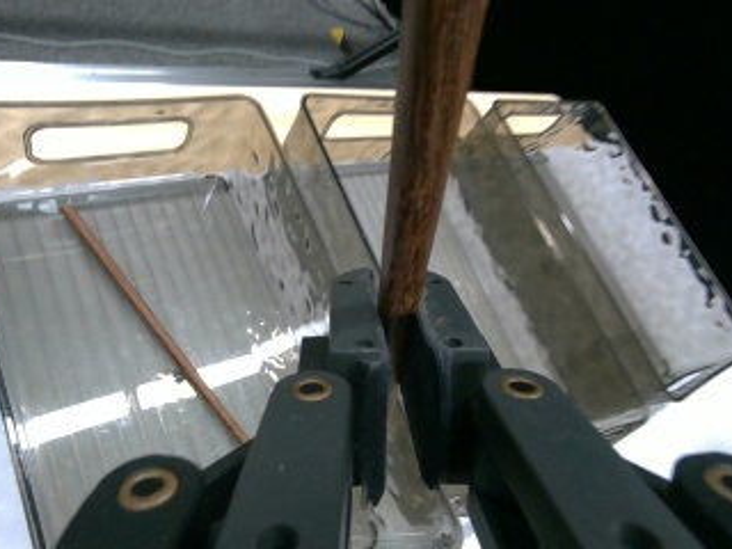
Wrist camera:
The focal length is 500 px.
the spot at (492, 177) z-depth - 39.3cm
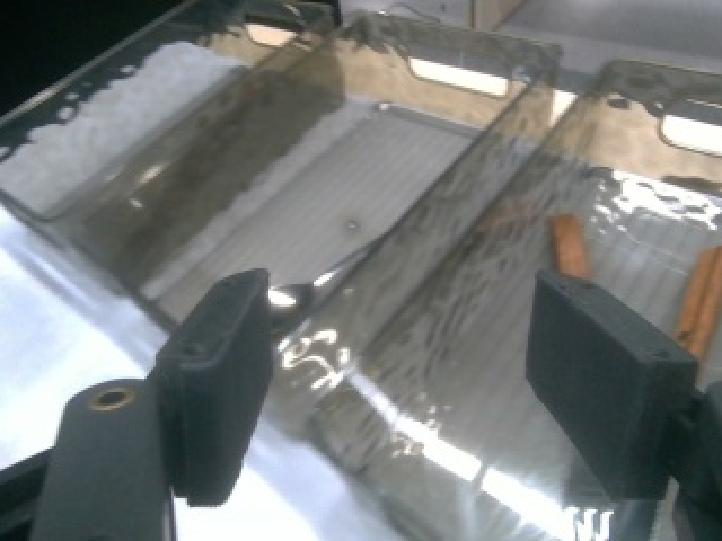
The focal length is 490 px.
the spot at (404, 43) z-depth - 36.0cm
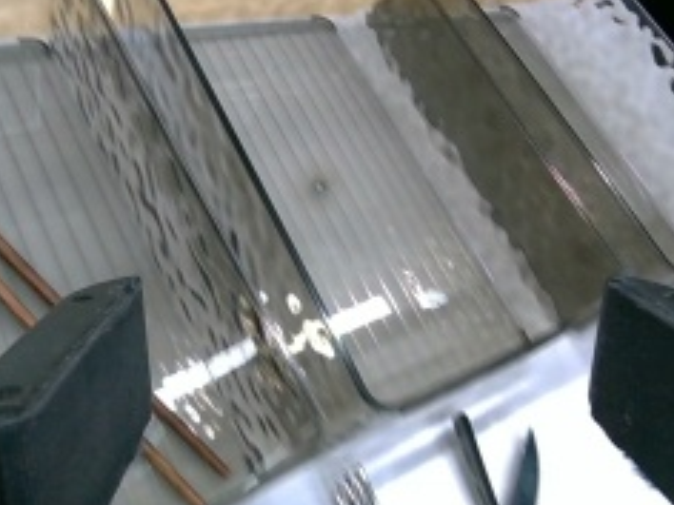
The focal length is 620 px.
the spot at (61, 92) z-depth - 31.4cm
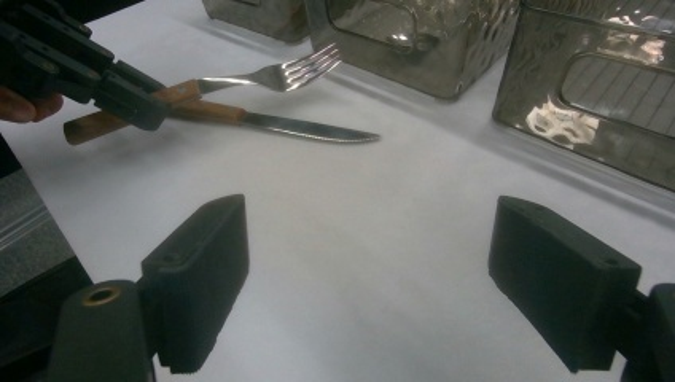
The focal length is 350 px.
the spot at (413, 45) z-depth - 24.0cm
